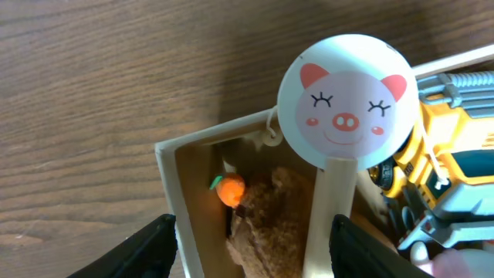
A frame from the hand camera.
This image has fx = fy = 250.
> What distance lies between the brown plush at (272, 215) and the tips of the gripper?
45 mm
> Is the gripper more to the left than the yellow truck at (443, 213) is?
Yes
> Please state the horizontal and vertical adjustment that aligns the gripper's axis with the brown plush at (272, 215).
13 mm to the right and 26 mm down
